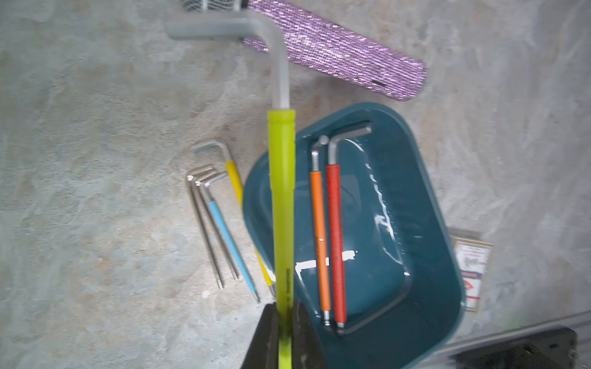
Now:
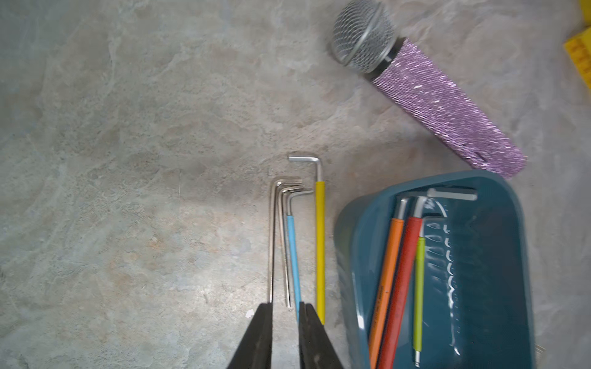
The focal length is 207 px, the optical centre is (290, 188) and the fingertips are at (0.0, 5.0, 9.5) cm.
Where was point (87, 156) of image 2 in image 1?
[13, 210]
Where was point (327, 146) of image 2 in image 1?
[227, 125]
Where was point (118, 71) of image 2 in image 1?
[6, 125]
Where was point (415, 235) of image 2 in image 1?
[335, 181]
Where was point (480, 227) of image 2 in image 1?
[389, 154]
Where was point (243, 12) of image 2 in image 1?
[96, 21]
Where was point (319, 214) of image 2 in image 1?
[238, 192]
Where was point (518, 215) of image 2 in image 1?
[409, 137]
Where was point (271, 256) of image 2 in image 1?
[206, 242]
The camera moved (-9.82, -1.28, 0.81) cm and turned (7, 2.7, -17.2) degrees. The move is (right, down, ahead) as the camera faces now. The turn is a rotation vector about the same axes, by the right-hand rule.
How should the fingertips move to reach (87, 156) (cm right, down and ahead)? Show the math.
In image 1: (13, 210)
Lens distortion: small
Without the rotation = (13, 210) rotated by (-7, -2.7, 17.2) degrees = (-12, 147)
Parallax in x = -12 - 87 = -99 px
Pixels from centre = -12 - 290 = -302 px
Depth = (focal length * move right - pixels from centre * move ahead) / parallax = (207 * (-9.82) - (-302) * 0.81) / (-99) = (-2032.74 - (-244.62)) / (-99) = -1788.12 / (-99) = 18.1 cm
Right of the camera = (x - centre x) * depth / focal length = (87 - 290) * 18.1 / 207 = -17.8 cm
Down from the camera = (y - centre y) * depth / focal length = (156 - 188) * 18.1 / 207 = -2.8 cm
From the fingertips = (right, down, depth) - fingertips = (-17.8, -2.8, 18.1) - (0.0, 5.0, 9.5) = (-17.8, -7.8, 8.6) cm
Between the fingers? no
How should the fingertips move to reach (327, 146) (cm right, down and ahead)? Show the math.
In image 1: (227, 125)
Lens distortion: small
Without the rotation = (227, 125) rotated by (-7, -2.7, 17.2) degrees = (236, 134)
Parallax in x = 236 - 327 = -91 px
Pixels from centre = 236 - 290 = -54 px
Depth = (focal length * move right - pixels from centre * move ahead) / parallax = (207 * (-9.82) - (-54) * 0.81) / (-91) = (-2032.74 - (-43.74)) / (-91) = -1989 / (-91) = 21.9 cm
Right of the camera ~ 3.9 cm
Down from the camera ~ -4.2 cm
From the fingertips = (right, down, depth) - fingertips = (3.9, -4.2, 21.9) - (0.0, 5.0, 9.5) = (3.9, -9.2, 12.4) cm
Between the fingers? no
